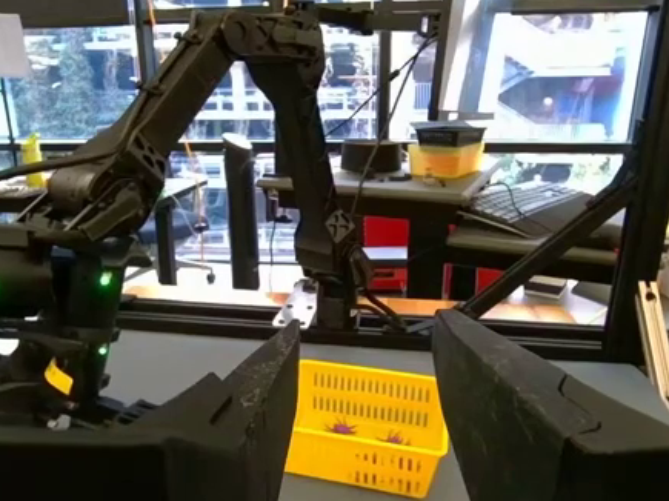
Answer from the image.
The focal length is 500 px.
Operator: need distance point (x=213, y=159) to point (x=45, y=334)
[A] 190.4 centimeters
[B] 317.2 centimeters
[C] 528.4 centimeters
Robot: B
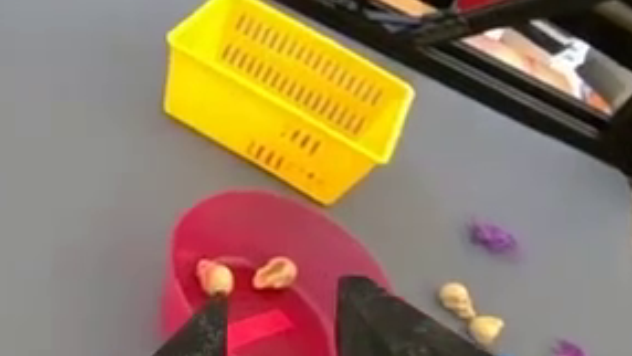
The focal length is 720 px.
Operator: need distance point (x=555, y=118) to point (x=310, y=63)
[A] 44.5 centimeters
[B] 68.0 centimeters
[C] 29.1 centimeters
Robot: C
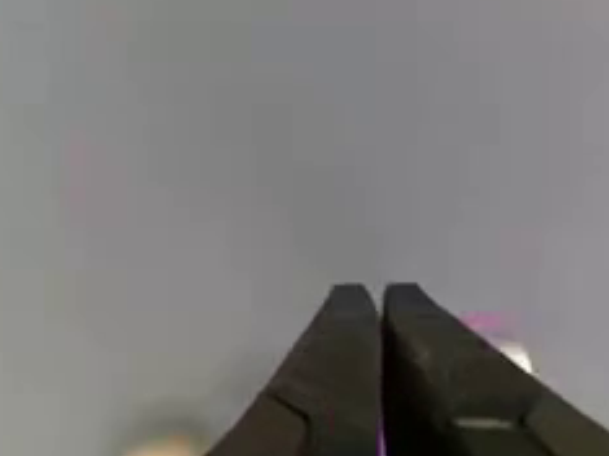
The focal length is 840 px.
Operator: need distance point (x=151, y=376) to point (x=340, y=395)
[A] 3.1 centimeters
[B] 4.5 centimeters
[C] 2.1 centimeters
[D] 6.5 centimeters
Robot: D
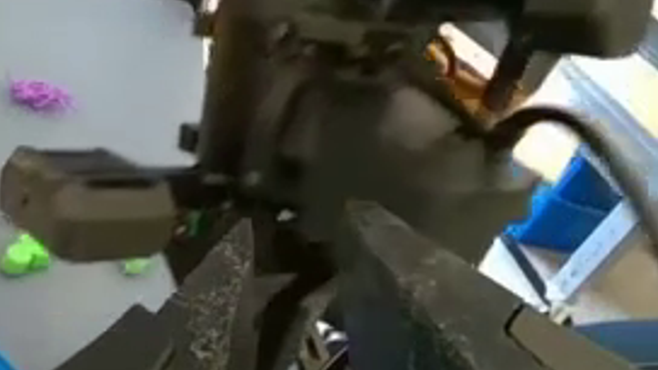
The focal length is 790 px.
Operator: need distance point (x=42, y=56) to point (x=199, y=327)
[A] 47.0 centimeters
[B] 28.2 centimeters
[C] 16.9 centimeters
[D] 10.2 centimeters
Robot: A
